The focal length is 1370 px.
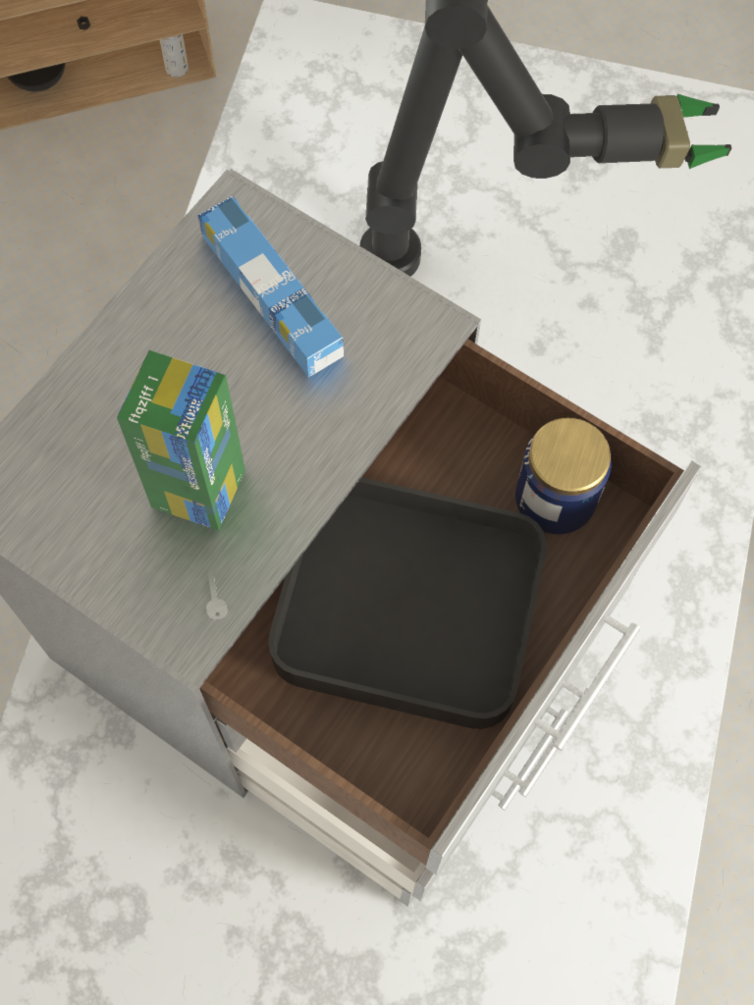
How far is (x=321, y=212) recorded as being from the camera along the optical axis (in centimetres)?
207.9

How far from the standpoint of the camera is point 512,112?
1638mm

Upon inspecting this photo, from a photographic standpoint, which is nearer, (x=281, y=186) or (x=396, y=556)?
(x=396, y=556)

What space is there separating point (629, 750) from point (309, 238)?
2.597 feet

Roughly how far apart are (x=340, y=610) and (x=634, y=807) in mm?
565

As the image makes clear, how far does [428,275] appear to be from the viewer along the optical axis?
80.24 inches

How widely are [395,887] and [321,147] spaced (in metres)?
1.129

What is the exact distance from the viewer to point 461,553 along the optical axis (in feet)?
4.712

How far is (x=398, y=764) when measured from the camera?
1.355 metres

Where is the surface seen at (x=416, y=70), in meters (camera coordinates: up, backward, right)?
(0.517, -1.639, 0.048)

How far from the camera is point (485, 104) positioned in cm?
215.7

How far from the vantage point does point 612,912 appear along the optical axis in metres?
1.694

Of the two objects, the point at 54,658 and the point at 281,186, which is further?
the point at 281,186

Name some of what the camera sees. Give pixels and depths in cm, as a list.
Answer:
- key (215, 603): 127.8 cm
- tray (412, 605): 141.4 cm

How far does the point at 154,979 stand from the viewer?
1660mm

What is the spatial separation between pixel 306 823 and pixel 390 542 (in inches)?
16.27

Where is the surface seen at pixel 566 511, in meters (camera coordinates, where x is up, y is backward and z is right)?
(-0.009, -1.383, 0.192)

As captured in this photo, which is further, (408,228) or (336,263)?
(408,228)
